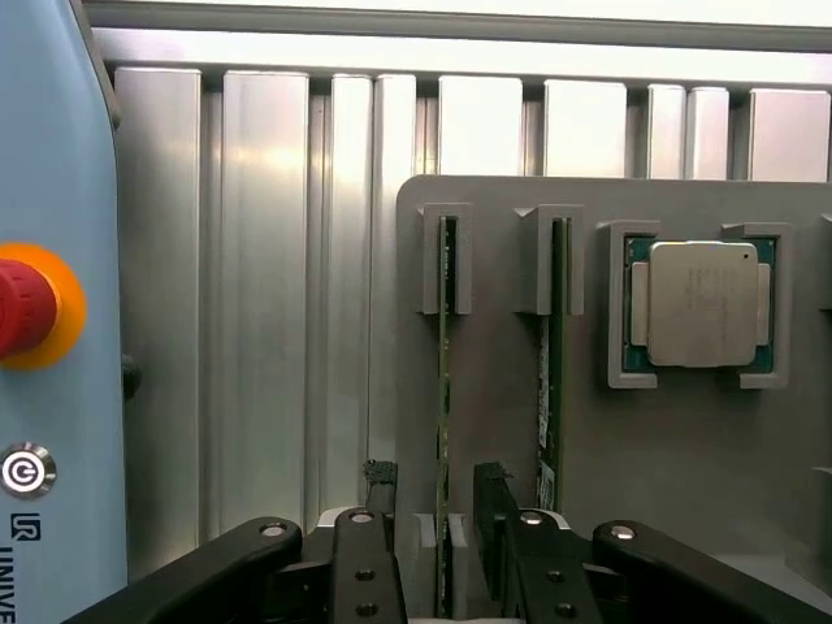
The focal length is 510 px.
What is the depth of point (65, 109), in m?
0.149
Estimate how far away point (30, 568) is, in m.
0.157
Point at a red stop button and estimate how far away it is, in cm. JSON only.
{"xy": [27, 295], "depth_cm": 13.6}
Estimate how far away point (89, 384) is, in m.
0.155
